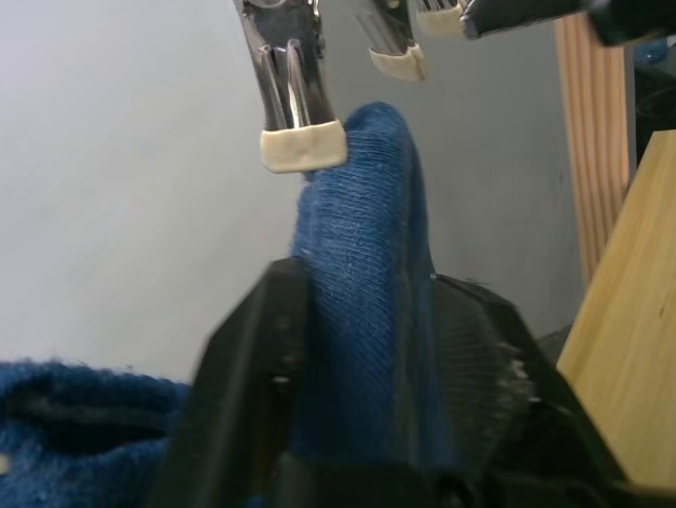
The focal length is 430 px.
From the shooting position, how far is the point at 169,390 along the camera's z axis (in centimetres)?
8.1

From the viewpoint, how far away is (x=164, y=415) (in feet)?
0.254

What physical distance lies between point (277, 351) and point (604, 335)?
25.9 centimetres

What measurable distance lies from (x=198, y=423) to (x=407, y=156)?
3.25 inches

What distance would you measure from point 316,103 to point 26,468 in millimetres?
90

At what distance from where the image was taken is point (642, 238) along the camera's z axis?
30.4 centimetres

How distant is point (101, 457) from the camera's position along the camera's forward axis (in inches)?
2.58

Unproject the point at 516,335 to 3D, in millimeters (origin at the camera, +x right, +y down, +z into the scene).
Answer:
(31, 14, 74)

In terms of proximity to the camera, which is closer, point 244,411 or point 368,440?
point 244,411

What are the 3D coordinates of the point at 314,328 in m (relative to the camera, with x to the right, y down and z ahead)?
(-0.005, 0.016, 0.092)

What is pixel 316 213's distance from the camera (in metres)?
0.104

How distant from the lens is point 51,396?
0.067m

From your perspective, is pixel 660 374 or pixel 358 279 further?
pixel 660 374

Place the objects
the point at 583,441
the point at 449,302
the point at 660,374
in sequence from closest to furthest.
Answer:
the point at 583,441, the point at 449,302, the point at 660,374

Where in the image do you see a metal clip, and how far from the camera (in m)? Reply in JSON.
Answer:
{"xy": [292, 98], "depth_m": 0.102}

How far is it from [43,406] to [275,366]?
0.037 m

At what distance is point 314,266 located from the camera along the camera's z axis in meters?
0.099

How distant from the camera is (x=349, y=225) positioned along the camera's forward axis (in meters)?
0.100
